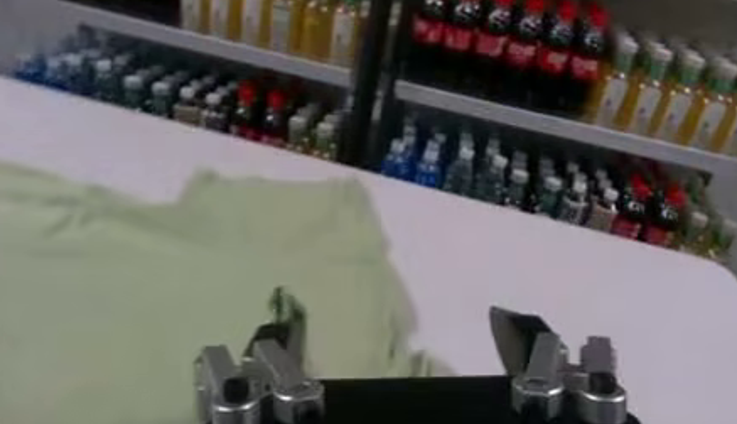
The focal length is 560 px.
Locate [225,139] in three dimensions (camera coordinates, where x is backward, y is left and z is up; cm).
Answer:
(-63.0, 16.0, 8.1)

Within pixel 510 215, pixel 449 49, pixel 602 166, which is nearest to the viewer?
pixel 510 215

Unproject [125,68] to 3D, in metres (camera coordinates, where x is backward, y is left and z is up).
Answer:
(-1.458, 0.626, 0.370)

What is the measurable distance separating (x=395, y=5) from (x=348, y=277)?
854 millimetres

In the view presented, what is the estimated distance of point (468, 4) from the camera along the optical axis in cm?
122.2

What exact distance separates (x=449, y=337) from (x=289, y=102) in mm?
1089

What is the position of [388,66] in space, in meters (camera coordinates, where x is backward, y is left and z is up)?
(-1.219, -0.045, 0.317)

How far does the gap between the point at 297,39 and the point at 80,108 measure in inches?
29.80

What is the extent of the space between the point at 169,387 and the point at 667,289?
0.446 m

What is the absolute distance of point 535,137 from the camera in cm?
150.4

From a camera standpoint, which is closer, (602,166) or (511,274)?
(511,274)

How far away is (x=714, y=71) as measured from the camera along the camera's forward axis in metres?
1.174

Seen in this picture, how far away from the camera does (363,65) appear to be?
3.955ft

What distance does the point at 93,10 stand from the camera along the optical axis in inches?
51.71

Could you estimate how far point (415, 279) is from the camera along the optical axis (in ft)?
1.512

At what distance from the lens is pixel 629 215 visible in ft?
4.242

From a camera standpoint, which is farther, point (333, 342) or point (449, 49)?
point (449, 49)

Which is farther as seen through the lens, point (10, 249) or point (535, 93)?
point (535, 93)

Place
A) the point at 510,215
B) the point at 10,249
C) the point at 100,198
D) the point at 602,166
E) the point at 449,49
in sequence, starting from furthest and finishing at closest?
the point at 602,166, the point at 449,49, the point at 510,215, the point at 100,198, the point at 10,249

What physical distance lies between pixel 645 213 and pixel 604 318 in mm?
949

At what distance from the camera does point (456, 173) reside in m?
1.333

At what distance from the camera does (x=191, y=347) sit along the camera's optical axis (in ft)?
1.153

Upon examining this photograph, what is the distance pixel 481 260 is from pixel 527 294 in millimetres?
53
